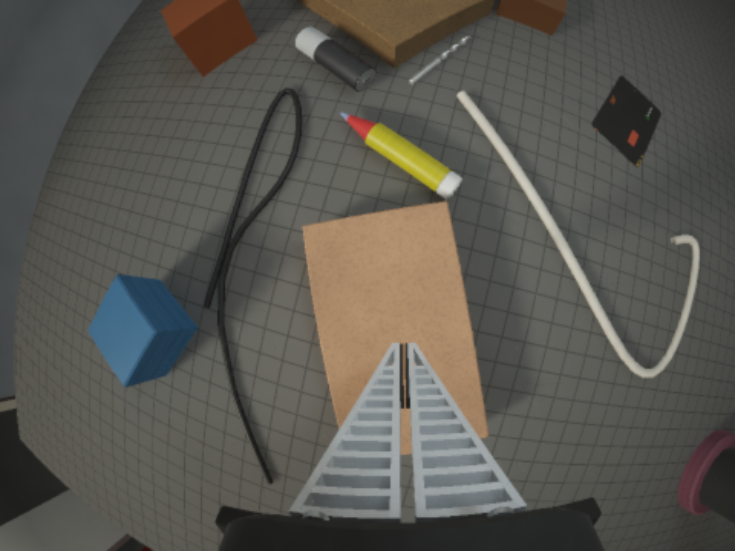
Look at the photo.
Estimate the true distance between the cube at column 140, row 329 and point column 182, row 80.
21.5 cm
Compute the depth of the box at column 392, row 300 in camera coordinates.
18.0 cm
Depth to the marker at column 406, row 155, please.
19.4 cm
What's the camera's distance to the card at column 628, row 120?
19.9 cm
depth check: the cube at column 140, row 329 beyond the battery at column 336, row 58? Write 1 for yes and 0 for no.
0
From the camera, how far is point column 182, row 80?
23.4 cm
